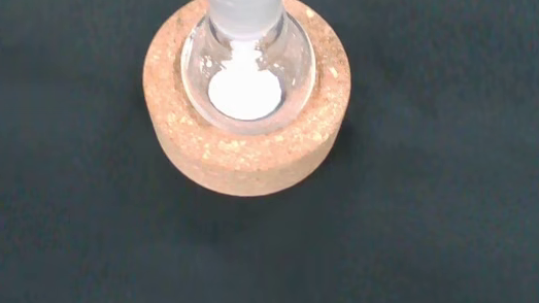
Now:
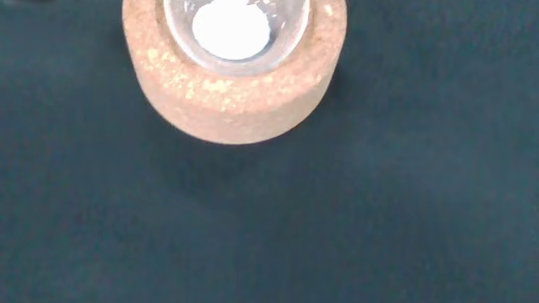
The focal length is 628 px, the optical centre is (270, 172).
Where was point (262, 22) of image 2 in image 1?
[273, 85]
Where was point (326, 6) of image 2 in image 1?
[331, 69]
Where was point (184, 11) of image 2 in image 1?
[200, 78]
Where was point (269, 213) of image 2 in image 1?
[282, 262]
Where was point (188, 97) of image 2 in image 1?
[205, 157]
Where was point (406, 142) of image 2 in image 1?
[410, 190]
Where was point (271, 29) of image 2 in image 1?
[282, 91]
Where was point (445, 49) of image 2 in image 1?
[445, 101]
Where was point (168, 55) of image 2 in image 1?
[186, 118]
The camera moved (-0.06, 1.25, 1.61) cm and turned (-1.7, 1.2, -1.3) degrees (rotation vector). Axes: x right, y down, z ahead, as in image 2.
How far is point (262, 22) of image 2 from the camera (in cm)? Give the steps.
Same point in image 1: (273, 85)
Lens distortion: small
With the camera's turn undone = (273, 85) rotated by (1.7, -1.2, 1.3) degrees = (262, 66)
Disparity in y = 66 - 22 = 44 px
Pixels from centre = 66 - 172 = -106 px
Depth = (focal length * move down - pixels from centre * move ahead) / disparity = (628 * 1.25 - (-106) * 1.61) / 44 = (785 - (-170.66)) / 44 = 955.66 / 44 = 21.7 cm
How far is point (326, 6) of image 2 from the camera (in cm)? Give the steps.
Same point in image 1: (331, 69)
Lens distortion: small
With the camera's turn undone = (331, 69) rotated by (1.7, -1.2, 1.3) degrees = (321, 51)
Disparity in y = 51 - 6 = 45 px
Pixels from centre = 51 - 172 = -121 px
Depth = (focal length * move down - pixels from centre * move ahead) / disparity = (628 * 1.25 - (-121) * 1.61) / 45 = (785 - (-194.81)) / 45 = 979.81 / 45 = 21.8 cm
